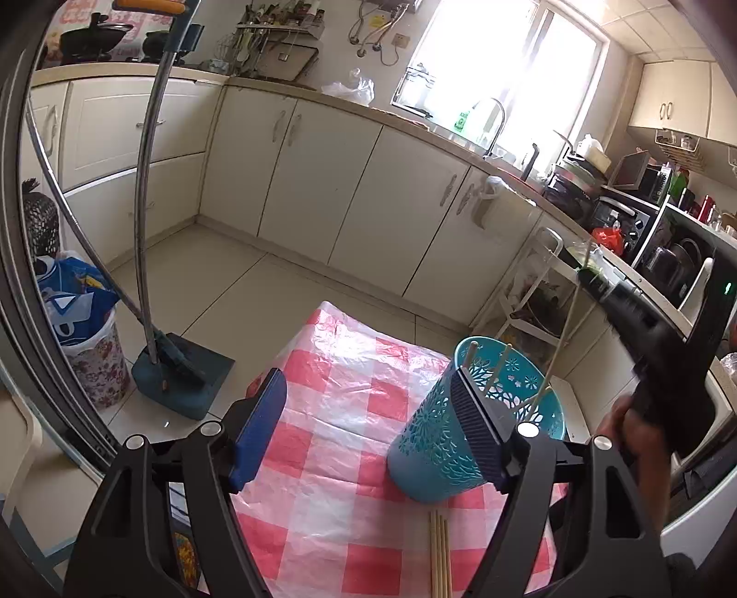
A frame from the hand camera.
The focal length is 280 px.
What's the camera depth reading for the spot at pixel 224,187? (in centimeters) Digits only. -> 114.6
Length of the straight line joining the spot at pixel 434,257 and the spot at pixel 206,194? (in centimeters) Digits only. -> 113.8
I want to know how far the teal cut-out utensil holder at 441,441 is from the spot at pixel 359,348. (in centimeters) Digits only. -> 22.1
